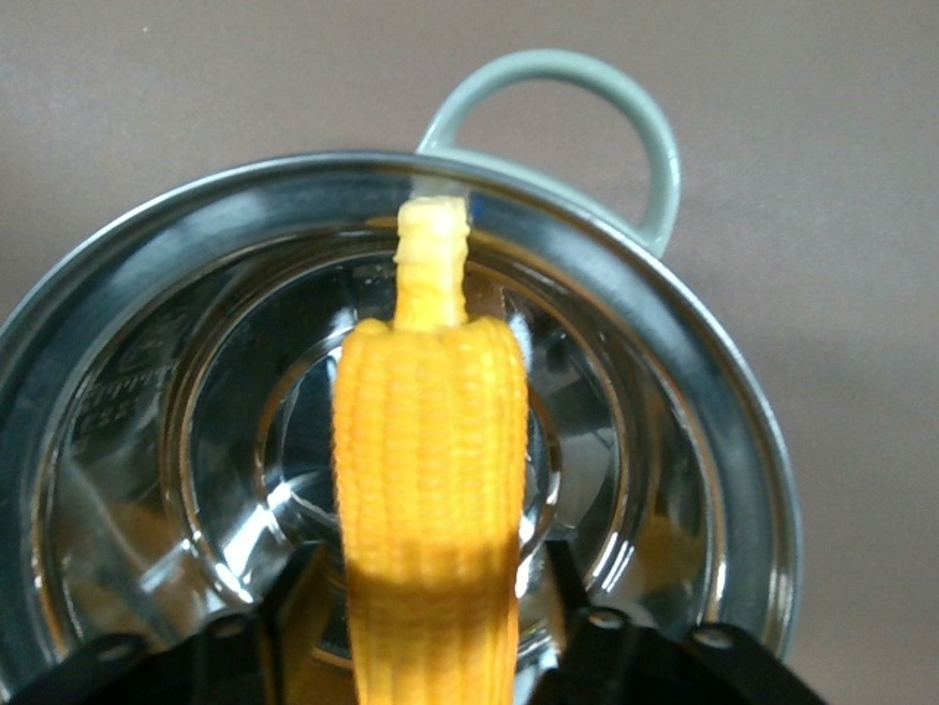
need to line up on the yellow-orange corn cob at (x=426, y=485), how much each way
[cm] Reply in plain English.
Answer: Centering the claw on the yellow-orange corn cob at (x=426, y=485) means moving it 0.1 centimeters to the left and 3.0 centimeters up.
